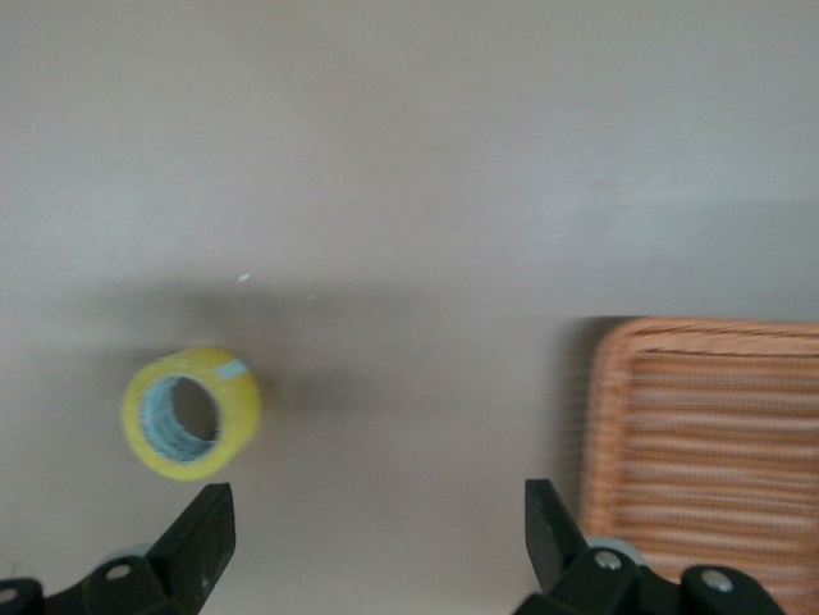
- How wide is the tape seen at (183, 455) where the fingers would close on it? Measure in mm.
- 116mm
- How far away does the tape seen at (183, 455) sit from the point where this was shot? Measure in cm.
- 42.7cm
